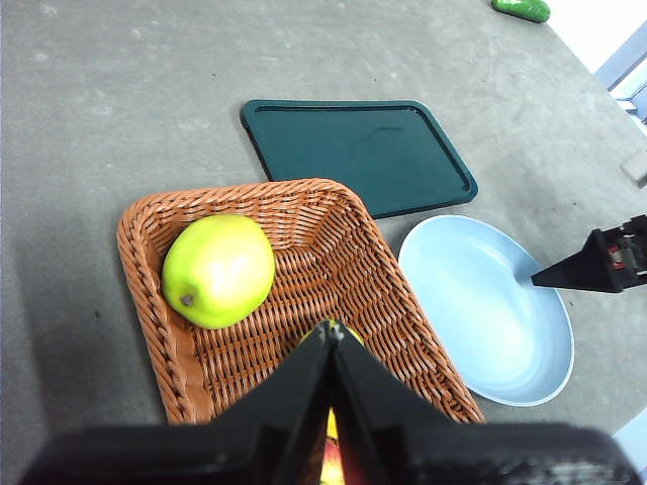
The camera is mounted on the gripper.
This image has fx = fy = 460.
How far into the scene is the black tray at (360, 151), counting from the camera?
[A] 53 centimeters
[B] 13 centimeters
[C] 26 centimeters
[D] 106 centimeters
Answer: A
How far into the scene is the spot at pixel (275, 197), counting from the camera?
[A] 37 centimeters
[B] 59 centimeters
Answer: A
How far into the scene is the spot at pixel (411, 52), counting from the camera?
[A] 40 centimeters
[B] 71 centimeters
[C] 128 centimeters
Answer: B
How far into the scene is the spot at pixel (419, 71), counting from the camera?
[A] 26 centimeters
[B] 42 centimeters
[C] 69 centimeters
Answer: C
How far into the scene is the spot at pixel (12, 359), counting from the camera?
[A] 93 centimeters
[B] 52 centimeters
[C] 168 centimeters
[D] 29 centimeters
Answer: D
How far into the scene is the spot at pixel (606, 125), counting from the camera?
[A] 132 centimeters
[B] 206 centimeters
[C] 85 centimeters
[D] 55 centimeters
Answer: C
